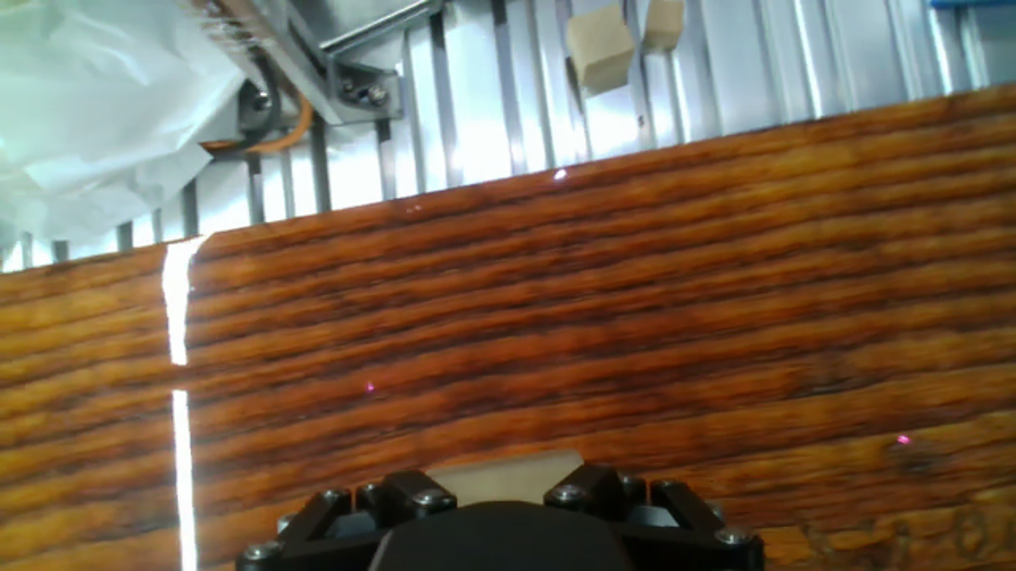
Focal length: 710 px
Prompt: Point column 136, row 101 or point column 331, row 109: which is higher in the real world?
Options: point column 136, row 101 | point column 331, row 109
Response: point column 136, row 101

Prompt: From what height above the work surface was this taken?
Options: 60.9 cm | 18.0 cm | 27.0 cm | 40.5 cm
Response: 40.5 cm

